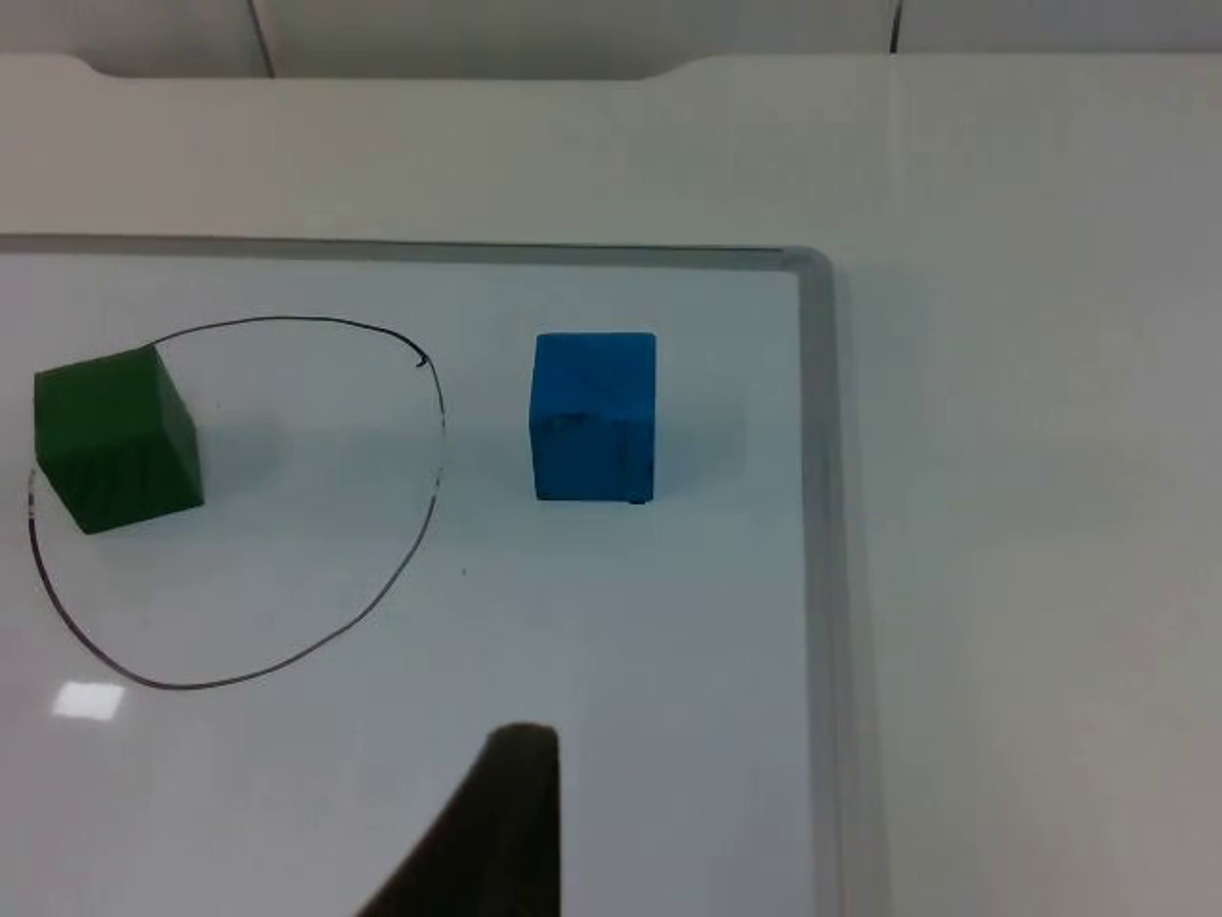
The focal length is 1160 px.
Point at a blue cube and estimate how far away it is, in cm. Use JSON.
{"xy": [594, 419], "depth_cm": 44.8}
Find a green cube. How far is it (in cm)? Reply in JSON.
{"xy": [121, 440], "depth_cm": 45.1}
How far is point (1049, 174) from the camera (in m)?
0.63
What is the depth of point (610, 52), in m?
0.74
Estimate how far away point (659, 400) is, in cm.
52.4
